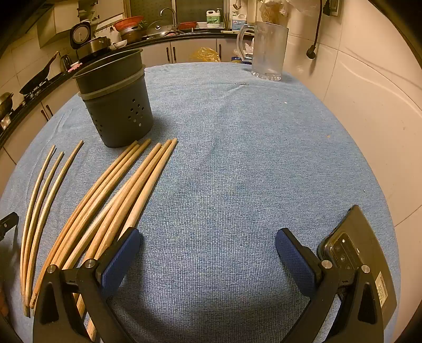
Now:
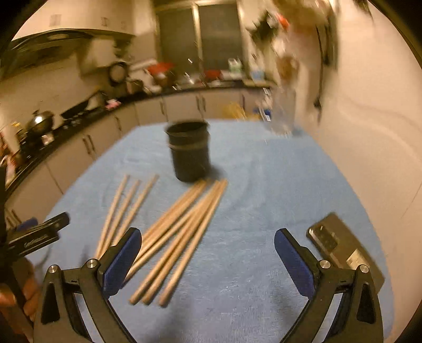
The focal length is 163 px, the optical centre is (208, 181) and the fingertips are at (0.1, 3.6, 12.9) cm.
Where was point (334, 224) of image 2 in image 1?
[359, 231]
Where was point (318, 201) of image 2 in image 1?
[323, 179]
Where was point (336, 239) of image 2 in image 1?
[361, 259]
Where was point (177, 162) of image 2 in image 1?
[97, 119]
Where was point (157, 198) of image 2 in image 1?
[73, 180]
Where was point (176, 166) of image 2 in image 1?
[97, 125]
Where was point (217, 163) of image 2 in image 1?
[167, 111]
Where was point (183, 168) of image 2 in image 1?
[107, 127]
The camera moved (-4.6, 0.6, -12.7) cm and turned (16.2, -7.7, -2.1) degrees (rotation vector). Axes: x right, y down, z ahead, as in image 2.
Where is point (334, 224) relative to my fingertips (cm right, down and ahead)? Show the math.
In image 1: (359, 231)
Lens distortion: too large to triangulate
Depth by eye ≈ 18.5 cm
Right of the camera ≈ 19.2 cm
Down from the camera ≈ 6.4 cm
Offset = (right, down, depth) − fingertips = (19.2, 6.4, 18.5) − (0.1, 3.6, 12.9) = (19.1, 2.8, 5.6) cm
If I closed now, would that point be between the fingertips? no
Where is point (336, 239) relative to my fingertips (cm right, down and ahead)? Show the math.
In image 1: (361, 259)
Lens distortion: too large to triangulate
Depth by eye ≈ 16.3 cm
Right of the camera ≈ 18.1 cm
Down from the camera ≈ 8.1 cm
Offset = (right, down, depth) − fingertips = (18.1, 8.1, 16.3) − (0.1, 3.6, 12.9) = (18.0, 4.5, 3.4) cm
If I closed now, would that point be between the fingertips? no
